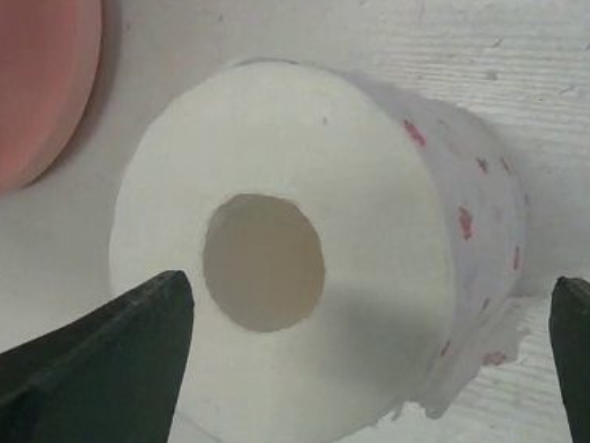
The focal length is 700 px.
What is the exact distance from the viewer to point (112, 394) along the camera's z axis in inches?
4.30

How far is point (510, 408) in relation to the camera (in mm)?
280

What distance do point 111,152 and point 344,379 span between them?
0.224 m

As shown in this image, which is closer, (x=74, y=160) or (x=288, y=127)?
(x=288, y=127)

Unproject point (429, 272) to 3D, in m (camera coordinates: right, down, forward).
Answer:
(0.035, 0.013, 0.175)

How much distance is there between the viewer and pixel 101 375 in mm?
105

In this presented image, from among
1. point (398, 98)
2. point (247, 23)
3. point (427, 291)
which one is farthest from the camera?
point (247, 23)

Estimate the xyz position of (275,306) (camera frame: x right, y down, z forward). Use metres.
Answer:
(-0.005, 0.024, 0.203)

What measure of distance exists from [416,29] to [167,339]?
0.198 metres

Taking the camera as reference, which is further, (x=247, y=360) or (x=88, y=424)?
(x=247, y=360)

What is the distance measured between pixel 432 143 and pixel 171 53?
0.649ft

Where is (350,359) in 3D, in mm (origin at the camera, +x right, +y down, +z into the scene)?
(15, 37, 186)

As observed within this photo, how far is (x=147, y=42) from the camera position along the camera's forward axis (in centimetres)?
35.3

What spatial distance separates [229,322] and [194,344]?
14 millimetres

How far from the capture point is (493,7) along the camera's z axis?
27.2 centimetres

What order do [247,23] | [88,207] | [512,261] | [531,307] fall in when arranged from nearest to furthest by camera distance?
[512,261], [531,307], [247,23], [88,207]

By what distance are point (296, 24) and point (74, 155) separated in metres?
0.144

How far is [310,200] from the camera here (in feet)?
0.620

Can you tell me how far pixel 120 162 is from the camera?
36.7 centimetres

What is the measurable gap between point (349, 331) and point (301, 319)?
1.8 centimetres

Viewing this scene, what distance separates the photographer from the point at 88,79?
0.351 metres

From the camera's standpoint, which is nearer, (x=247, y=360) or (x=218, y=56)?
(x=247, y=360)

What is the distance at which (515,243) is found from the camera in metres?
0.246
